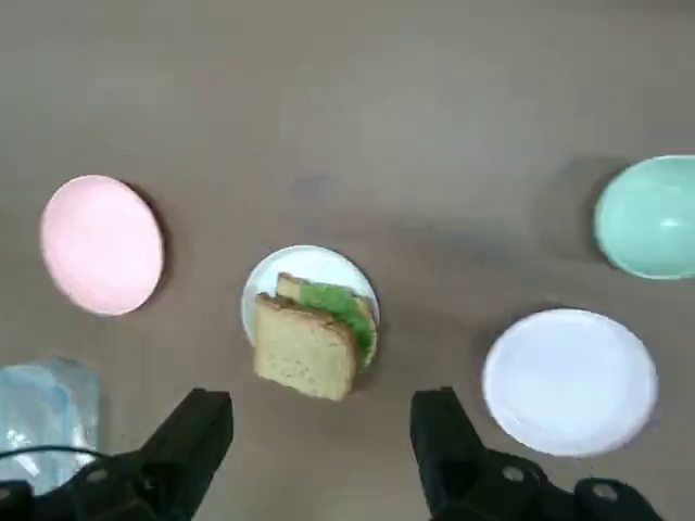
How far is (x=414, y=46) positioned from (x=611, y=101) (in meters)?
0.222

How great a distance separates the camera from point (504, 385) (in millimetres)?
509

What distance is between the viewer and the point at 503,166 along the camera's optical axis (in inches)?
18.85

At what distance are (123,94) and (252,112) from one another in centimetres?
19.4

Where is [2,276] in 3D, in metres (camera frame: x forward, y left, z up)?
(0.677, 0.566, -0.018)

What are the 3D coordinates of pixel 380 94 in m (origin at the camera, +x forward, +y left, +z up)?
(0.496, -0.035, 0.201)

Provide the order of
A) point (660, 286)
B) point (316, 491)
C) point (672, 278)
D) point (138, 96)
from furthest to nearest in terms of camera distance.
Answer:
1. point (316, 491)
2. point (138, 96)
3. point (660, 286)
4. point (672, 278)

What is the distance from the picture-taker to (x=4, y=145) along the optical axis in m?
0.630

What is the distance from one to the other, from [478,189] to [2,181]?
70.4 centimetres

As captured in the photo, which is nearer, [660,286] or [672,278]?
[672,278]

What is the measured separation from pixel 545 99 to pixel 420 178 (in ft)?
0.520

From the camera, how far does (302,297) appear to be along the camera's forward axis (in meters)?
0.524

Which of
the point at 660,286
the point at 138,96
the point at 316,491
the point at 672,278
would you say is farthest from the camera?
the point at 316,491

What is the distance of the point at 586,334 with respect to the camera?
0.481m

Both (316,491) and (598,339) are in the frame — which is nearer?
(598,339)

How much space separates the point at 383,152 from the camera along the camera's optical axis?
506 millimetres

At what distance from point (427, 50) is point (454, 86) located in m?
0.051

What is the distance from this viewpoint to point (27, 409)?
0.612 metres

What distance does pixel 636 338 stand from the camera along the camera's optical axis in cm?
46.3

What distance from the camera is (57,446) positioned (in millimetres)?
605

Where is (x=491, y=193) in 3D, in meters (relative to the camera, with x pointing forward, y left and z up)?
(0.487, -0.163, 0.083)

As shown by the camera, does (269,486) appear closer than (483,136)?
No

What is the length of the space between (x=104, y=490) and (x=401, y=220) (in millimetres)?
457
